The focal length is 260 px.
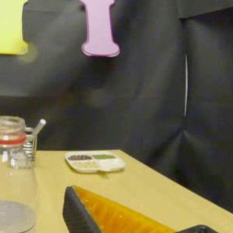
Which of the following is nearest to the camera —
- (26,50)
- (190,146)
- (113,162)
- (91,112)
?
(113,162)

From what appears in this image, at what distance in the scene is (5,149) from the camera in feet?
0.585

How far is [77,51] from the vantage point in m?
0.917

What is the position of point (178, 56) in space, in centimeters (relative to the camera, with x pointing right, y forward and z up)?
(29.7, 110.7, 28.7)

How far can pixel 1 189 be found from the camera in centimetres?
17.0

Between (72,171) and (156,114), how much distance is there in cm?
54.4

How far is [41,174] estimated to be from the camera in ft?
1.970

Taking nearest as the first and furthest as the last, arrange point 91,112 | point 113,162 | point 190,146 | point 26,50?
point 113,162, point 26,50, point 91,112, point 190,146

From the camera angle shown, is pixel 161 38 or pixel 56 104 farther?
pixel 161 38

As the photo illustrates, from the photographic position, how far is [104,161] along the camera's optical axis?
2.327ft

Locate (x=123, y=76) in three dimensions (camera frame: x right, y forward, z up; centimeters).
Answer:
(3.4, 101.4, 17.4)

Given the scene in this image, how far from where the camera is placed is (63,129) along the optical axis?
928 mm

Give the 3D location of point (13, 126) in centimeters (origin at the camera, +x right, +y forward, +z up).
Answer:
(-7.7, 18.4, -0.9)

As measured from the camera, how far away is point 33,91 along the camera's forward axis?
0.861 m

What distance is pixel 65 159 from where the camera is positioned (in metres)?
0.729

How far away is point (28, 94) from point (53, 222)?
59.1cm

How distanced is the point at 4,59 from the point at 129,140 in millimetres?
602

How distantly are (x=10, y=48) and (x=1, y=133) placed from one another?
76.2 centimetres

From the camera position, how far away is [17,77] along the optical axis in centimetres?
83.4

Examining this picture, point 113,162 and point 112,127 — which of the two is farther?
point 112,127

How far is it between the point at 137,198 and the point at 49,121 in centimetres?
51.0

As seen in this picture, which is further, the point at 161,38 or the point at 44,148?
the point at 161,38

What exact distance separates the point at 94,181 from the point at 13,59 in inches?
22.12
